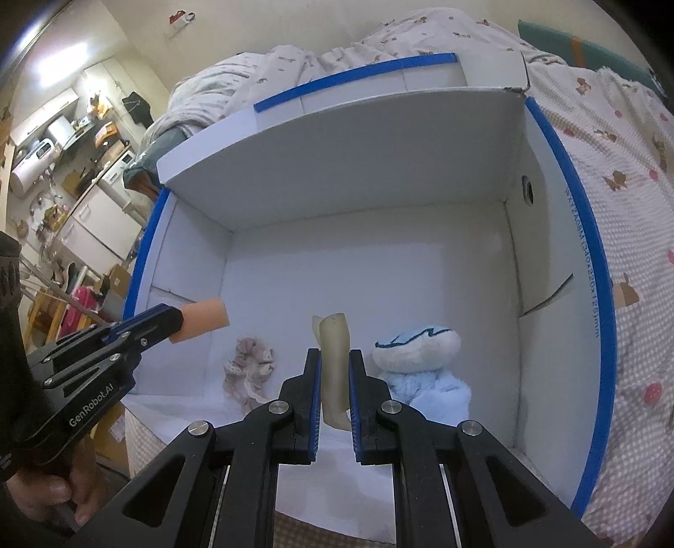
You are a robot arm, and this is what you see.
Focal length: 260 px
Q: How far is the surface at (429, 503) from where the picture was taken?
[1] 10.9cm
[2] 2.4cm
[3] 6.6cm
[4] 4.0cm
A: [4] 4.0cm
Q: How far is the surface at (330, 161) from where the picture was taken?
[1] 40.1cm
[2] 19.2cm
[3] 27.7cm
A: [2] 19.2cm
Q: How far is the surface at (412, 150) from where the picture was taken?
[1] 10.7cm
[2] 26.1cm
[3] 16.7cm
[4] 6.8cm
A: [3] 16.7cm
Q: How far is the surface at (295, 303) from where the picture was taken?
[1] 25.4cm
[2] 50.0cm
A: [1] 25.4cm
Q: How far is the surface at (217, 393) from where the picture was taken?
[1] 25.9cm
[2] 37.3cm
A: [1] 25.9cm
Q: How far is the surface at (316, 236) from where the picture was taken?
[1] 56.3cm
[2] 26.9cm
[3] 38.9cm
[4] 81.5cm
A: [2] 26.9cm
